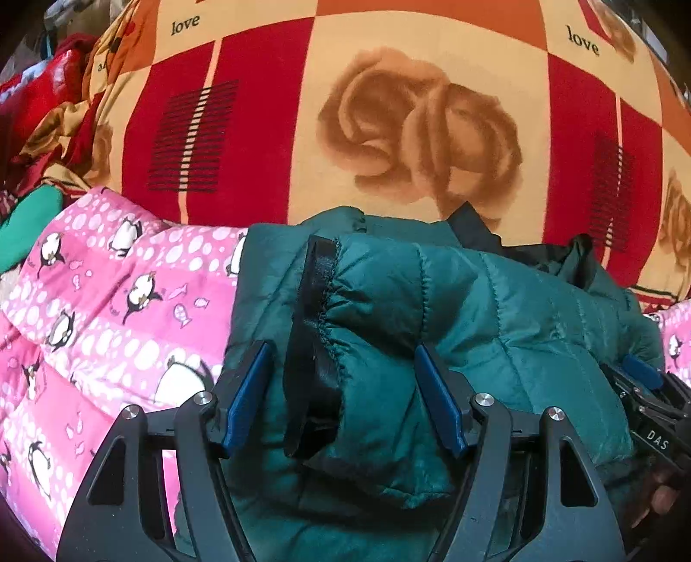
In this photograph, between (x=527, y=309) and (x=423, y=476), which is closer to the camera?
(x=423, y=476)

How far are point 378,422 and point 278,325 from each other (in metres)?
0.065

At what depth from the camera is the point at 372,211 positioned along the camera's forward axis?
0.772ft

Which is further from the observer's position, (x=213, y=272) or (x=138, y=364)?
(x=213, y=272)

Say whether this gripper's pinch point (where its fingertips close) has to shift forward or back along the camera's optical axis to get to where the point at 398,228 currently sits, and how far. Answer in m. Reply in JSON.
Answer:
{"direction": "forward", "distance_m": 0.082}

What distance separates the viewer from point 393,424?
8.7 centimetres

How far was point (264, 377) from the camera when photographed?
0.101 m

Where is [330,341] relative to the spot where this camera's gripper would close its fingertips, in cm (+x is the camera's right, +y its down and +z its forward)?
(-0.4, -1.3, -3.4)

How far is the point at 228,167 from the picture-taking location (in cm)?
24.3

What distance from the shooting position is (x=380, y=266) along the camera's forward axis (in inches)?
4.51

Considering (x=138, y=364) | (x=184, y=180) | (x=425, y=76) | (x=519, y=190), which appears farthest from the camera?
(x=184, y=180)

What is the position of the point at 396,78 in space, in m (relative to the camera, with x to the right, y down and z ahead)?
(0.050, -0.190, 0.190)

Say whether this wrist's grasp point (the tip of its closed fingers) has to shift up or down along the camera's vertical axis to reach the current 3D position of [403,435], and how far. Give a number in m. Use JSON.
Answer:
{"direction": "down", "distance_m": 0.022}

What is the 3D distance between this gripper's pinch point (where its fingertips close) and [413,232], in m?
0.126

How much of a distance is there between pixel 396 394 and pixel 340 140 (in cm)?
21.5

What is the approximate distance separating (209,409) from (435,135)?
254 millimetres

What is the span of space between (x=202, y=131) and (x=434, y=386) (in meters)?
0.322

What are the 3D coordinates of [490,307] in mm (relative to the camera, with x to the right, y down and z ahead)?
(77, 12, 123)

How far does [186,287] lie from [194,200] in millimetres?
119

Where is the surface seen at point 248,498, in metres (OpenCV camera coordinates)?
(-0.042, 0.096, 0.084)

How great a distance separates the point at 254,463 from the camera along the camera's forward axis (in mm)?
90

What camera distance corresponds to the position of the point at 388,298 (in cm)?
11.0

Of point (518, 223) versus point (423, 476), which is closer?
point (423, 476)

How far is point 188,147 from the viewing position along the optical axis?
9.55 inches

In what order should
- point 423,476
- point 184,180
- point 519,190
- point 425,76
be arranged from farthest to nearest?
point 184,180, point 519,190, point 425,76, point 423,476

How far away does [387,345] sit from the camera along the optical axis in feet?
0.351

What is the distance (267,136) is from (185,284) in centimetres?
16.2
